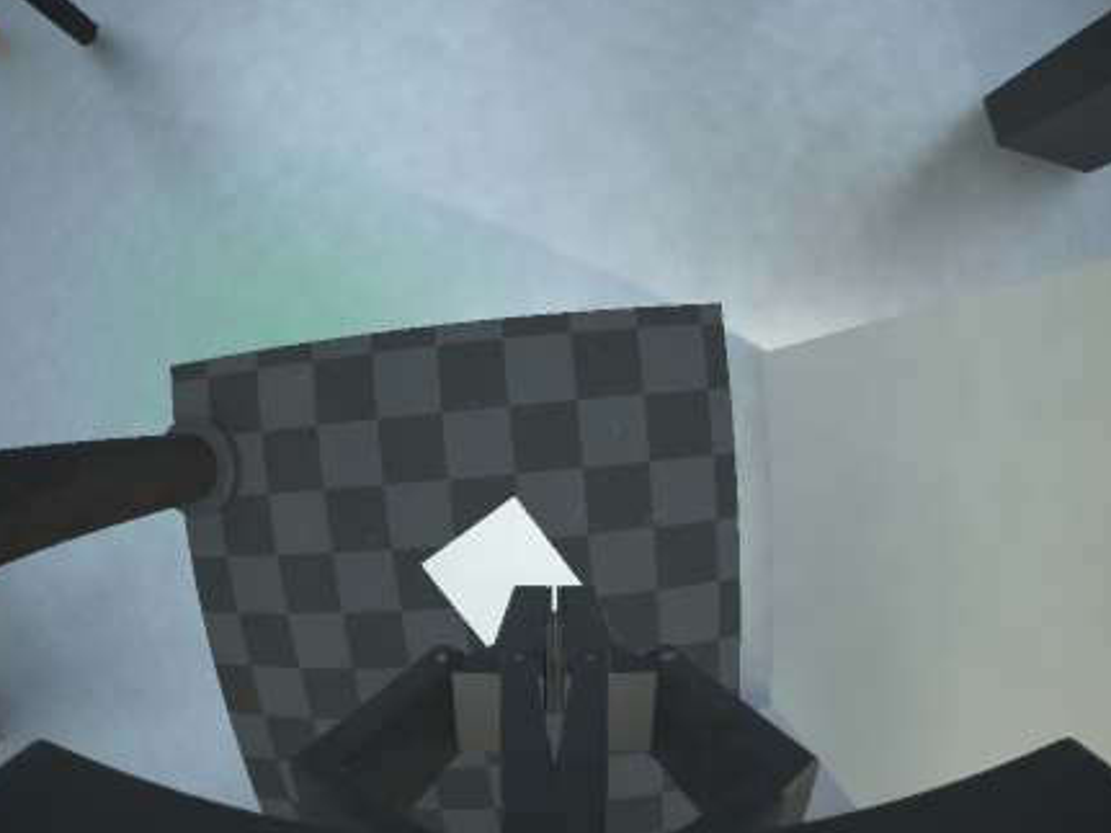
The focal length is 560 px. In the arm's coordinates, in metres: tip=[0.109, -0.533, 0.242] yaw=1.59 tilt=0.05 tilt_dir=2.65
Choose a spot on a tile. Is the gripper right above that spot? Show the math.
Tile: at (496, 566)
Going straight down, the gripper lands at: (544, 486)
Error right in the picture ≈ -0.039 m
Error up in the picture ≈ -0.066 m
Picture right, in the arm's axes = (cos(yaw), sin(yaw)) = (cos(1.59), sin(1.59)) = (-0.019, 1.000)
Picture up, in the arm's axes = (-sin(yaw), cos(yaw)) = (-1.000, -0.019)
Move = error right × picture right + error up × picture up = -0.039 × (-0.019, 1.000) + (-0.066) × (-1.000, -0.019) = (0.067, -0.038) m
Target = tip + move = (0.109, -0.533) + (0.067, -0.038) = (0.176, -0.571) m
Length of the move = √(0.067² + (-0.038)²) = 0.077 m
Lined up (within 0.02 m)? 0.077 ≥ 0.02, so no
